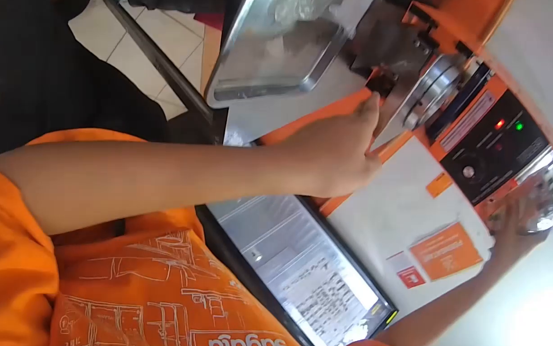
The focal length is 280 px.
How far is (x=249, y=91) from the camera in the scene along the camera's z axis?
337 millimetres

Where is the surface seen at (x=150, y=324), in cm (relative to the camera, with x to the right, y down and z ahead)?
(-9.9, 12.2, 18.3)

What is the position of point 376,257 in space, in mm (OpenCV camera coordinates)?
(498, 405, 1254)

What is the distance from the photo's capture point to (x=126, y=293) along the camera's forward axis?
0.630ft

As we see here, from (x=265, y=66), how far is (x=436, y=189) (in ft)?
2.65

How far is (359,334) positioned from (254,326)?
1.20 meters

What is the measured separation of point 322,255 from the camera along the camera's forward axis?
138.1 cm

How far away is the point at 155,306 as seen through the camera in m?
0.20

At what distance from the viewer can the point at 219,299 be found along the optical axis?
8.94 inches

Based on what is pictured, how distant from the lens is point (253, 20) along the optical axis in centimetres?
25.9

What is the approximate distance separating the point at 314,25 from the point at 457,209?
82.7cm

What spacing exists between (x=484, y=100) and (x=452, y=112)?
0.10 metres

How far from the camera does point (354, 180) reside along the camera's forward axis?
23.3 cm

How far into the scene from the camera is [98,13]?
2.365 ft

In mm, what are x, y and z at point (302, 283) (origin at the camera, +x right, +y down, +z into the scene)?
(131, 518, 1236)

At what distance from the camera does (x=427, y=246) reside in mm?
1004
